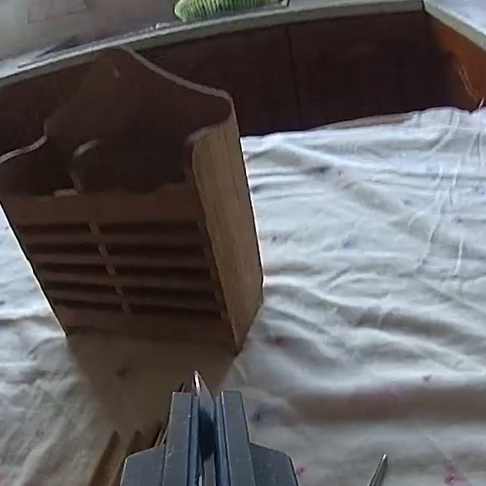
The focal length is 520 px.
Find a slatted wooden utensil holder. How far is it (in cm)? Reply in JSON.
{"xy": [128, 212], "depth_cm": 28.9}
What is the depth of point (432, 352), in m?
0.280
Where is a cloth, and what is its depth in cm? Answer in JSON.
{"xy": [472, 311], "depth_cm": 29.9}
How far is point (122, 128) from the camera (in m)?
0.320
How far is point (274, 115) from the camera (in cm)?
132.0
